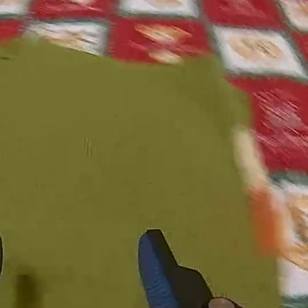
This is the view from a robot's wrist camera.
- What's the length of the vector from the striped strip at 259,200 to the spot at 182,254? (in cm)
- 5.8 cm
- is the garment at 7,166 further away than 30 cm from cam
- Nope
- Check: the spot at 189,87 nearer than 20 cm to camera?
- Nope
- Range to the striped strip at 259,200? (in cm)
- 18.8 cm
